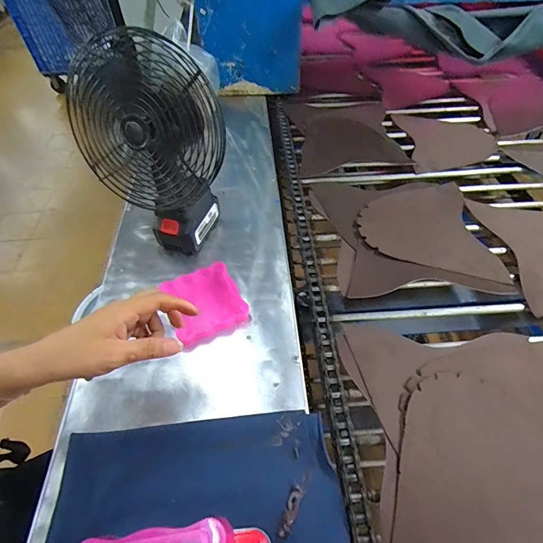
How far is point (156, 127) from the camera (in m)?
0.44
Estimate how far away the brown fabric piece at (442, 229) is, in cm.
64.6
